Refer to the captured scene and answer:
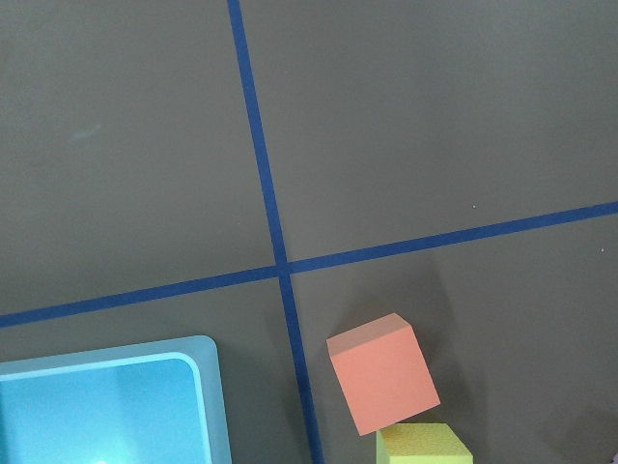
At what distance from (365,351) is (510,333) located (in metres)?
0.144

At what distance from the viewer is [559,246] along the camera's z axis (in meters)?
0.385

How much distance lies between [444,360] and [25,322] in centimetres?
35.6

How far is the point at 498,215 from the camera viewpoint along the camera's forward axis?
38.5cm

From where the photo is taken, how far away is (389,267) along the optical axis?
0.383 m

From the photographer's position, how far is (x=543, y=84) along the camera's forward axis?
1.273ft

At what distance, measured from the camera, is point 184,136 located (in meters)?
0.382

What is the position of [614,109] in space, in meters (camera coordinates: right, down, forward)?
(0.267, -0.108, 0.389)

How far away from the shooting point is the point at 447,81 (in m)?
0.387

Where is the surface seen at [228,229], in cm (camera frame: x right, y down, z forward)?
(-6.9, -0.4, 38.1)

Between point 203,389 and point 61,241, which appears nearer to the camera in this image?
point 203,389

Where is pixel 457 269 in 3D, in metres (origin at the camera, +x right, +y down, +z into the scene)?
(0.127, 0.030, 0.383)

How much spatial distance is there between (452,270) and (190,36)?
0.301 m

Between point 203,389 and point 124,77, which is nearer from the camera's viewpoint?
point 203,389

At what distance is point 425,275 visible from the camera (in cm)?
38.3

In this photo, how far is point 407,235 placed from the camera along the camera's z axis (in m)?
0.384

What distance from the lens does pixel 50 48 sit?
1.253ft

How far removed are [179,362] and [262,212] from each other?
0.472ft

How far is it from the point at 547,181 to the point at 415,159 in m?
0.115

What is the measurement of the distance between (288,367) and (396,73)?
0.268 metres

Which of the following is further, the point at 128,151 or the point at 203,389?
the point at 128,151
